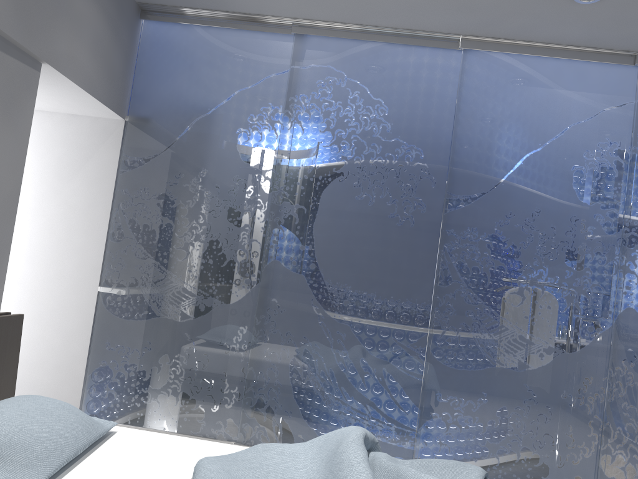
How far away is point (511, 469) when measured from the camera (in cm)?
324

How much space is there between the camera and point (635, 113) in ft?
10.9

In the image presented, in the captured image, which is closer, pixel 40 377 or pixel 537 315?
pixel 537 315

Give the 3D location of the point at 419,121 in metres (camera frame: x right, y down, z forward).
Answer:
(0.63, -0.74, 3.45)

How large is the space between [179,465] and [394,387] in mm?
1668

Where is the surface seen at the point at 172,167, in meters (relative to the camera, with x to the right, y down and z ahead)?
(-0.94, -0.46, 3.57)

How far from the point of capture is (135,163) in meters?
3.59

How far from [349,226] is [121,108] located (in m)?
1.65

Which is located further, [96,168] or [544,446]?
[96,168]

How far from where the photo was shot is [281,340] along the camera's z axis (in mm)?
3415

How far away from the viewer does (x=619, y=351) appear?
323 centimetres

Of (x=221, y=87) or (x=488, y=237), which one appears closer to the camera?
(x=488, y=237)

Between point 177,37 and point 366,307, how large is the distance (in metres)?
2.14

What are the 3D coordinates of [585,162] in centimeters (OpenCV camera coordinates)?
(161, -47, 334)

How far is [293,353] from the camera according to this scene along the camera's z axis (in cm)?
340

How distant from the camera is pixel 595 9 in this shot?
293 centimetres

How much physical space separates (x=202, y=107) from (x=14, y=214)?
4.59 feet

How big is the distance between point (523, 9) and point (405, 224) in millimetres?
1357

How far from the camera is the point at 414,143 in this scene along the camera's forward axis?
11.3ft

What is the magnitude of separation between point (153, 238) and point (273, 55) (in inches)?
55.5

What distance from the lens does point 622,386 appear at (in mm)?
3211
